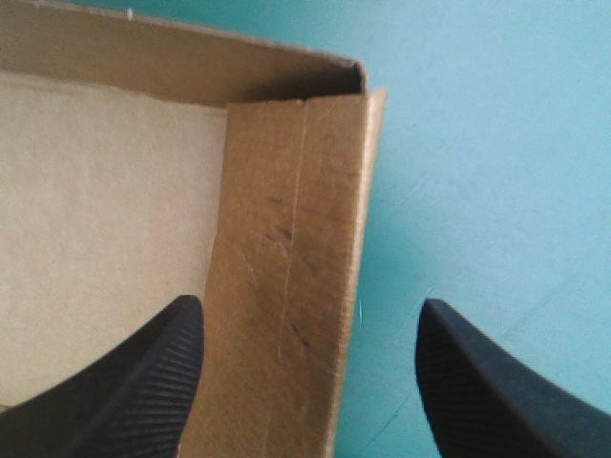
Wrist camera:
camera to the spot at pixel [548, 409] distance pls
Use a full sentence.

The range from the camera to the spot at pixel [548, 409] is 0.073 m.

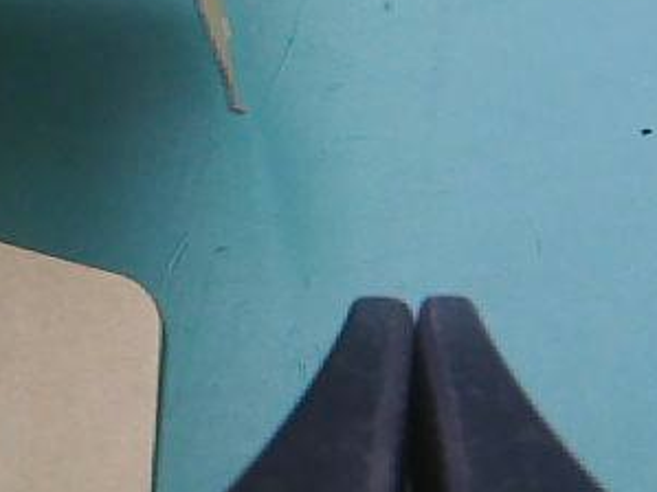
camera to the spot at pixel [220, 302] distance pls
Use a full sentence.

The range from the camera to the spot at pixel [220, 302] is 0.345 m.

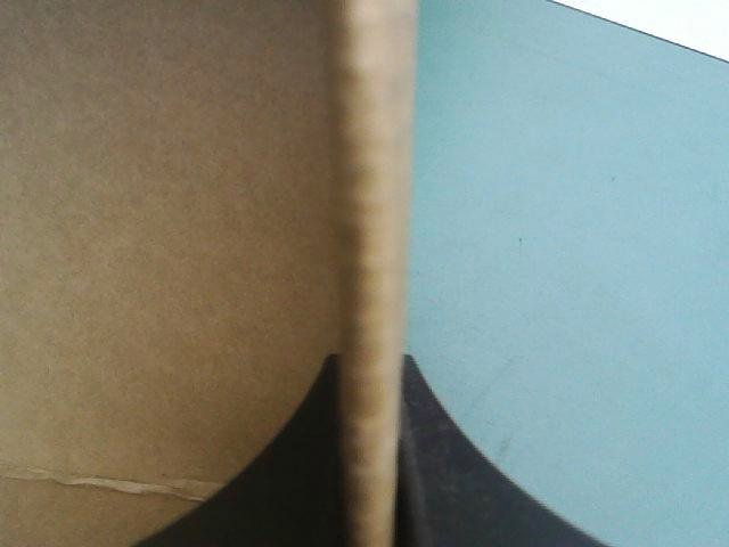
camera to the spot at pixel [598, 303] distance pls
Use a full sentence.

The range from the camera to the spot at pixel [598, 303] is 0.408 m.

